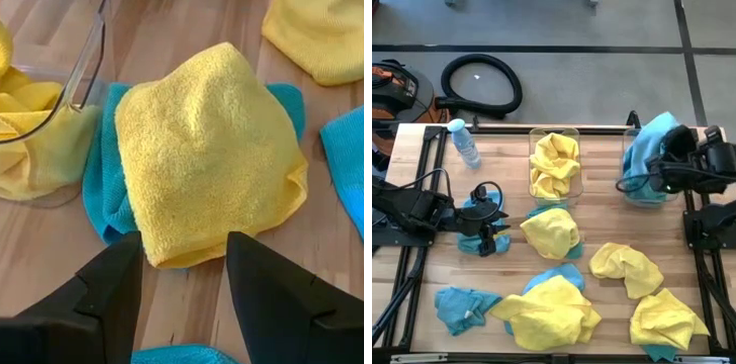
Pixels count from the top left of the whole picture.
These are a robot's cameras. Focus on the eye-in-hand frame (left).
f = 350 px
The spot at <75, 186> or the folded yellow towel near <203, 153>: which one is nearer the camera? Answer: The folded yellow towel near <203, 153>.
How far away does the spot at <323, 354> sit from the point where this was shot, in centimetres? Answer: 5.7 cm.
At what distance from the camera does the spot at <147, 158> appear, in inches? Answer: 9.2 in.
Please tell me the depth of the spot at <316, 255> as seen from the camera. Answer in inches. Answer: 10.4 in.
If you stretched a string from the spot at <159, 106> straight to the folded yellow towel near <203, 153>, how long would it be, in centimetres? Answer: 4.8 cm.
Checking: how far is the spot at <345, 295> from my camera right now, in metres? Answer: 0.068 m.
